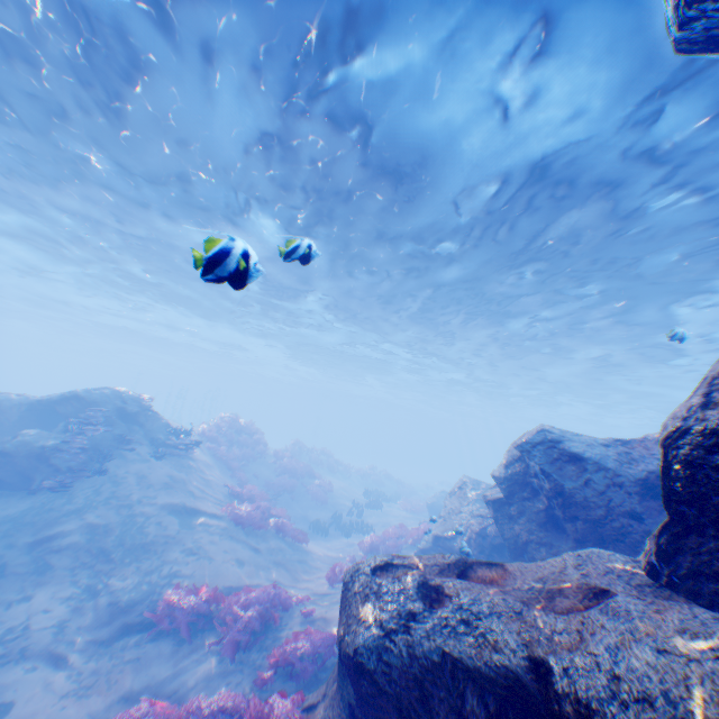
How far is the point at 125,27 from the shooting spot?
8438 millimetres

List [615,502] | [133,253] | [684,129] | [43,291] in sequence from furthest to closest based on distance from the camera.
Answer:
[43,291] > [133,253] > [684,129] > [615,502]

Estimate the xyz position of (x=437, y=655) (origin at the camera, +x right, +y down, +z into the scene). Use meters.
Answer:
(0.76, 2.90, 3.52)

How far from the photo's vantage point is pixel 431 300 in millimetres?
20984

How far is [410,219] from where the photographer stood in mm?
13812

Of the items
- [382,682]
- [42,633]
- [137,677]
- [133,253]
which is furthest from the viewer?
[133,253]

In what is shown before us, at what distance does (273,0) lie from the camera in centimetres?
740

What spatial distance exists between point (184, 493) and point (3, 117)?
46.3ft

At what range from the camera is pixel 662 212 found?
11.4 m

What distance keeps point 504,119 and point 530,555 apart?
1062cm

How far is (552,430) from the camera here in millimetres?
7906

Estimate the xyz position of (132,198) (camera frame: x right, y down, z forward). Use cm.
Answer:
(-986, -699, 1558)

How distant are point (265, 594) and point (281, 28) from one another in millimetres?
12990

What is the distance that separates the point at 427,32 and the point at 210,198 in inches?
406

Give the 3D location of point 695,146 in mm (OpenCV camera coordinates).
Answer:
(8423, -5330, 9000)

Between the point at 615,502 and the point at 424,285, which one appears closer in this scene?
the point at 615,502

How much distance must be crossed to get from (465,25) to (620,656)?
10.0m

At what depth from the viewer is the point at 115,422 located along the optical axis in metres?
14.2

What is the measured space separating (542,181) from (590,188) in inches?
57.1

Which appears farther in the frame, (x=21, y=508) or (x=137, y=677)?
(x=21, y=508)

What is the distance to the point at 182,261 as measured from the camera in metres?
21.4

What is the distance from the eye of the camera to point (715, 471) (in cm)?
273

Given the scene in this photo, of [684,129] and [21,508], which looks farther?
[21,508]
